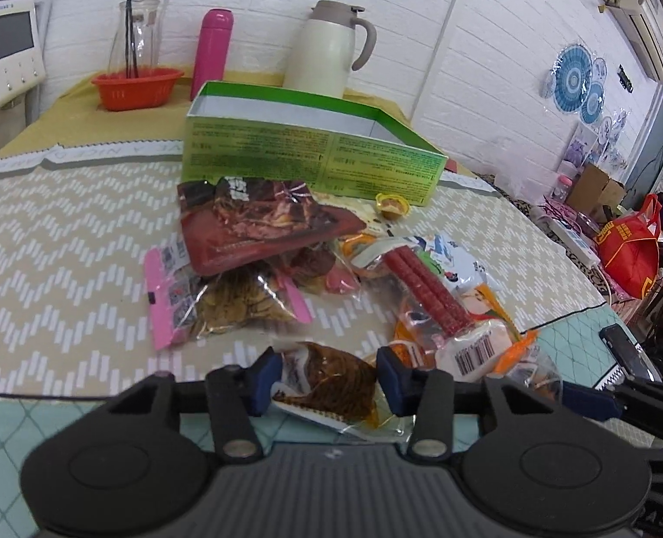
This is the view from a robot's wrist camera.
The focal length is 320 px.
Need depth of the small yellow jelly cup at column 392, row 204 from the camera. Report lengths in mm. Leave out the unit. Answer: 319
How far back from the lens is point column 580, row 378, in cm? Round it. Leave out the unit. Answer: 21
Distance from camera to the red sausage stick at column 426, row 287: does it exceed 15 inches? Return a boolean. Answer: false
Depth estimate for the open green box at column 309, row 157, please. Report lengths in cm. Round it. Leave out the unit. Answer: 30
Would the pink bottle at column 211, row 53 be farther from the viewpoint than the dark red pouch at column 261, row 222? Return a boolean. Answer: true
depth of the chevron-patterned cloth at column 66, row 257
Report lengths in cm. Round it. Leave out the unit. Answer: 17
